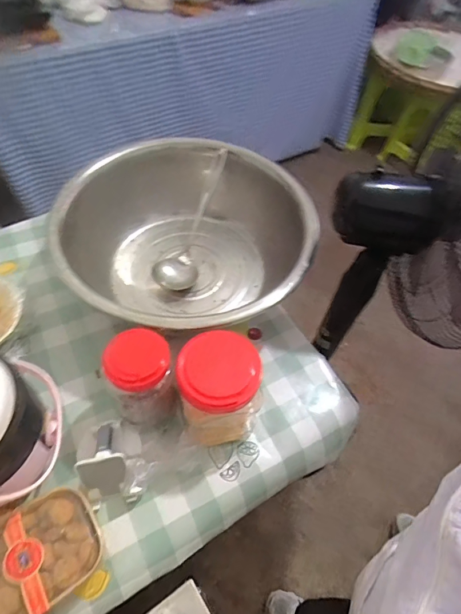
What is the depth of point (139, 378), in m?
0.542
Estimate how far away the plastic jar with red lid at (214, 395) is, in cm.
58.5
